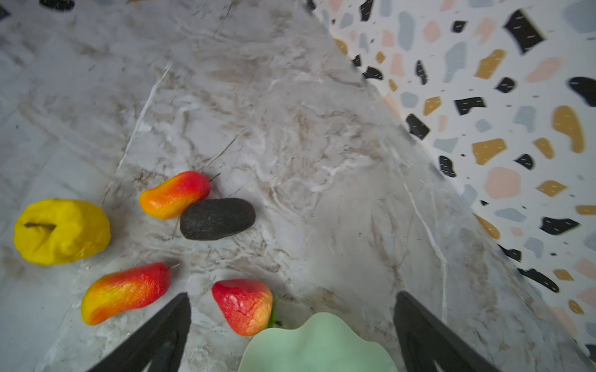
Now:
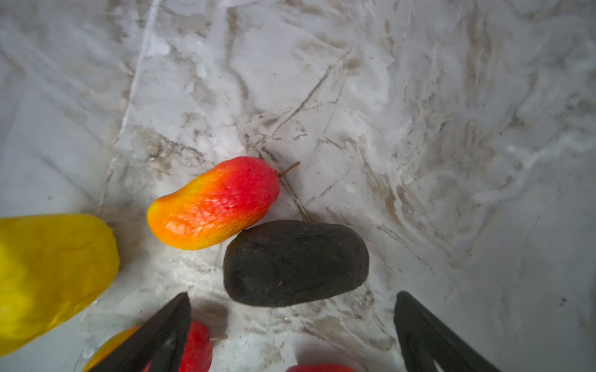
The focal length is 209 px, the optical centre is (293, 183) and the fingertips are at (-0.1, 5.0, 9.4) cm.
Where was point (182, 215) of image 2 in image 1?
[160, 195]
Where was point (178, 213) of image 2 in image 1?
[158, 194]
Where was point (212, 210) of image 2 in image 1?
[176, 192]
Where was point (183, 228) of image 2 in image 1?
[160, 201]
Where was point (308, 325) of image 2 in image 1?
[230, 264]
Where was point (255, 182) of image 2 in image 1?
[197, 179]
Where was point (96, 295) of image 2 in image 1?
[100, 247]
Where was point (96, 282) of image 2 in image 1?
[102, 238]
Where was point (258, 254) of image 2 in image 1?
[199, 210]
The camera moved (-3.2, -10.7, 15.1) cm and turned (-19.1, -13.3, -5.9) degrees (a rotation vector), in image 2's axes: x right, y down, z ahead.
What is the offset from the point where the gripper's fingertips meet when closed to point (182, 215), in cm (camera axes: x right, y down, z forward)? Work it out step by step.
Match in image 1: (160, 195)
Lens distortion: small
Without the rotation = (160, 195) rotated by (19.1, 13.3, 5.9) degrees = (219, 115)
Parallax in y = 115 - 215 = -100 px
Pixels from centre = 115 - 183 = -68 px
Depth = (focal length * move down - pixels from centre * move ahead) / parallax = (209 * (-10.7) - (-68) * 15.1) / (-100) = (-2236.3 - (-1026.8)) / (-100) = -1209.5 / (-100) = 12.1 cm
Right of the camera: about -6.4 cm
Down from the camera: about 1.7 cm
Offset = (right, down, depth) - fingertips = (-6.4, 1.7, 12.1) - (-0.1, 5.0, 9.4) = (-6.3, -3.3, 2.7) cm
Between the fingers? no
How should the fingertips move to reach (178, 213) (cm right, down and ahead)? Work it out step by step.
Match in image 1: (158, 194)
Lens distortion: small
Without the rotation = (158, 194) rotated by (19.1, 13.3, 5.9) degrees = (218, 114)
Parallax in y = 114 - 213 = -99 px
Pixels from centre = 114 - 183 = -69 px
Depth = (focal length * move down - pixels from centre * move ahead) / parallax = (209 * (-10.7) - (-69) * 15.1) / (-99) = (-2236.3 - (-1041.9)) / (-99) = -1194.4 / (-99) = 12.1 cm
Right of the camera = (x - centre x) * depth / focal length = (178 - 293) * 12.1 / 209 = -6.7 cm
Down from the camera = (y - centre y) * depth / focal length = (213 - 183) * 12.1 / 209 = 1.7 cm
Offset = (right, down, depth) - fingertips = (-6.7, 1.7, 12.1) - (-0.1, 5.0, 9.4) = (-6.6, -3.3, 2.7) cm
Between the fingers? no
